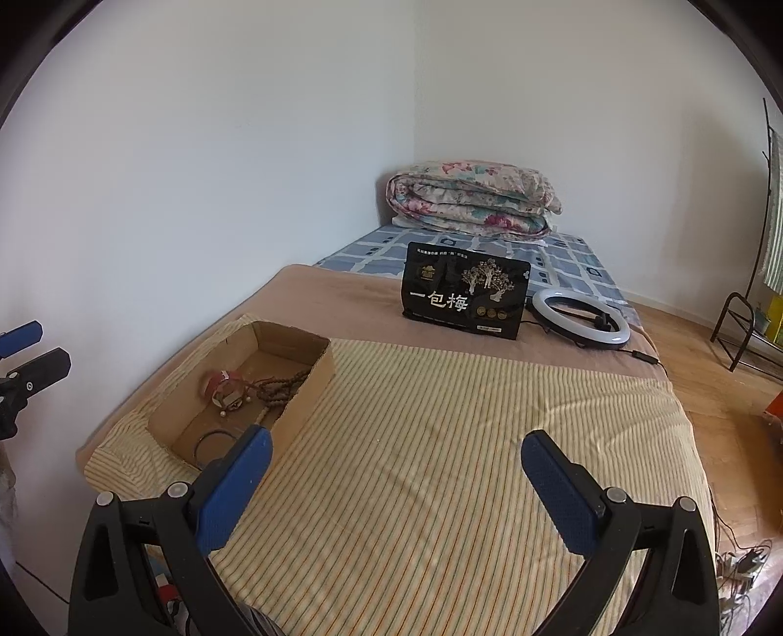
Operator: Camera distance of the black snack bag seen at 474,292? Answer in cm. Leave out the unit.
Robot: 53.9
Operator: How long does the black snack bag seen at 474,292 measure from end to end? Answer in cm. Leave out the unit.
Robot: 23.3
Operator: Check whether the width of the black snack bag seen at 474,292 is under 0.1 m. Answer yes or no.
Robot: No.
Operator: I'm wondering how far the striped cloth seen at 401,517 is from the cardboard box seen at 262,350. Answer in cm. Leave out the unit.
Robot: 36.3
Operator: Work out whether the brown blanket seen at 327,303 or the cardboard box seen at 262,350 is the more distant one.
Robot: brown blanket
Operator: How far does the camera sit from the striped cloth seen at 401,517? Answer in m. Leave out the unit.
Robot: 0.277
